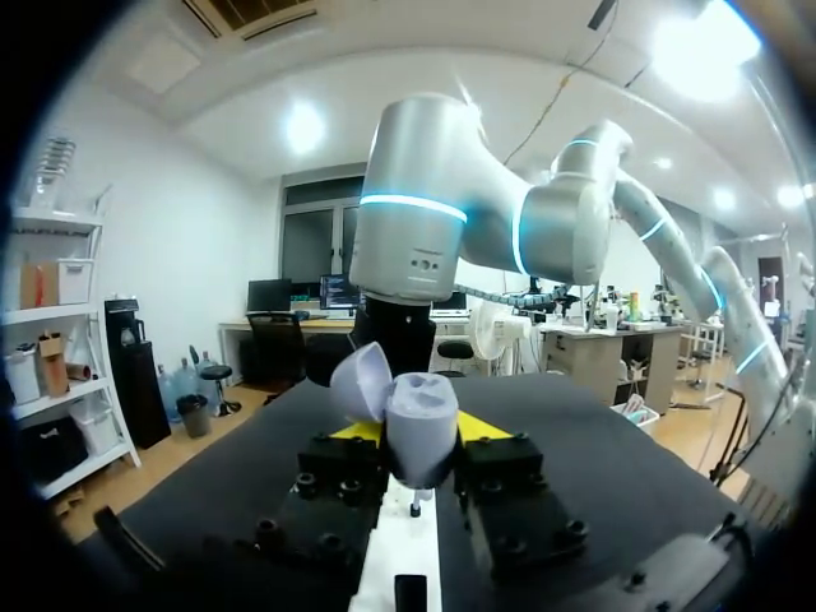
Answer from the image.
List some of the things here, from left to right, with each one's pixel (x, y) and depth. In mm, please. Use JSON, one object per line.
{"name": "blue water bottle", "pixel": [207, 388], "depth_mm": 1630}
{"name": "black round stool", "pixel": [218, 372], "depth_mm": 1664}
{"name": "computer monitor", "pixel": [274, 295], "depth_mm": 2516}
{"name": "black office chair", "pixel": [279, 344], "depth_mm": 1719}
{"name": "computer monitor", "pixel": [337, 292], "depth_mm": 2478}
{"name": "black round stool", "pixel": [450, 349], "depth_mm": 2023}
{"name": "computer monitor", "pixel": [458, 300], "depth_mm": 2587}
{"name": "white fan", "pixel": [492, 328], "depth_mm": 1197}

